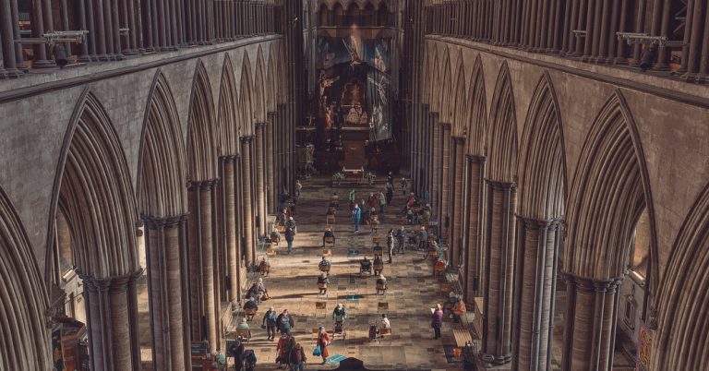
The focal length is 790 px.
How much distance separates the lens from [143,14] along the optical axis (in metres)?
15.3

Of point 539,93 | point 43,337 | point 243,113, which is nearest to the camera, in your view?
point 43,337

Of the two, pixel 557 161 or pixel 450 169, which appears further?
pixel 450 169

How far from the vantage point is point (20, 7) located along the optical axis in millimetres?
19094

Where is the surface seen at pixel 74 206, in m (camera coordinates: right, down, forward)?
(-4.44, 0.33, 12.60)

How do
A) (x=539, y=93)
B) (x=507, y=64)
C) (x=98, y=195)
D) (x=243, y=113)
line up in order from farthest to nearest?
(x=243, y=113)
(x=507, y=64)
(x=539, y=93)
(x=98, y=195)

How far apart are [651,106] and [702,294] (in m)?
2.56

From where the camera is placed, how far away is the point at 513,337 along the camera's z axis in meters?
18.3

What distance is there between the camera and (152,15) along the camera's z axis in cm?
1562

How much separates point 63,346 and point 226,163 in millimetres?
9026

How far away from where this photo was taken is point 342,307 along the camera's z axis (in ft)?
75.4

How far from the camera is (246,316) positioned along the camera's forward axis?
2388cm

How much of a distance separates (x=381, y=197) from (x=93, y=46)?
24.7m

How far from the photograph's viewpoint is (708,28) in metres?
9.16

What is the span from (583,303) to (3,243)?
9.16m

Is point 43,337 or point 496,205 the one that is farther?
point 496,205

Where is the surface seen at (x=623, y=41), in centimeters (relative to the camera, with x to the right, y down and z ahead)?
(403, -216, 1190)

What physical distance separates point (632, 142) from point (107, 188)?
811 cm

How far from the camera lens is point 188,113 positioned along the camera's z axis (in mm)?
18219

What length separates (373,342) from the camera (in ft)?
73.8

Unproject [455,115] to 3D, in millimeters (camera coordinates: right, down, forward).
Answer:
(3510, -2420, 27594)

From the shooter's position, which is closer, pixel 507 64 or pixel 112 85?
pixel 112 85

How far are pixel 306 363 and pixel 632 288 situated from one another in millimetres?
9054
